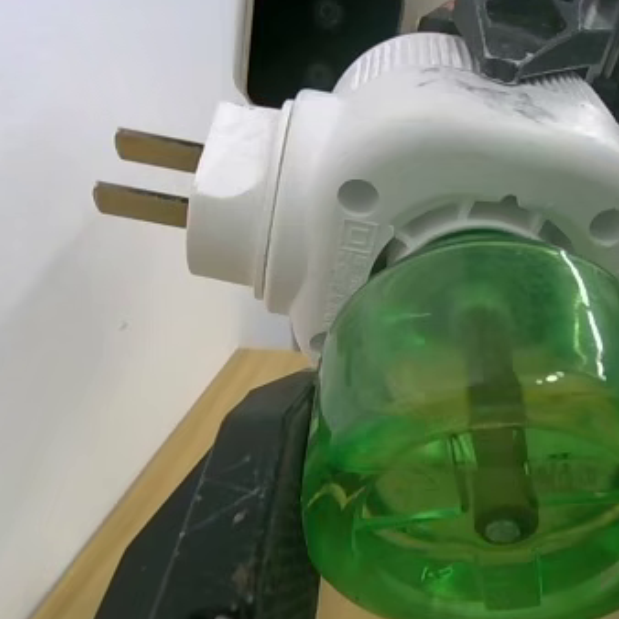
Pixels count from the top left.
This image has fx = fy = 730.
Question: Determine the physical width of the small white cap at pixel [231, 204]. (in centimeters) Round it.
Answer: The small white cap at pixel [231, 204] has a width of 1 centimeter.

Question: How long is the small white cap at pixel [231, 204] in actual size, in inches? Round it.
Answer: The actual length of the small white cap at pixel [231, 204] is close to 1 inch.

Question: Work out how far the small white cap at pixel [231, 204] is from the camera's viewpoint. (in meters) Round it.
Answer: The small white cap at pixel [231, 204] has a depth from the camera of 0.10 meters.

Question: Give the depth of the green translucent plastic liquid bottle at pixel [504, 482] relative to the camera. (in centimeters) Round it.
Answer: The green translucent plastic liquid bottle at pixel [504, 482] is at a depth of 7 centimeters.

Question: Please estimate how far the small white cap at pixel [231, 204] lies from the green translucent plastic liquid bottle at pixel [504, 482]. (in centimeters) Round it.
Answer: The estimated distance from the green translucent plastic liquid bottle at pixel [504, 482] to the small white cap at pixel [231, 204] is 6 centimeters.

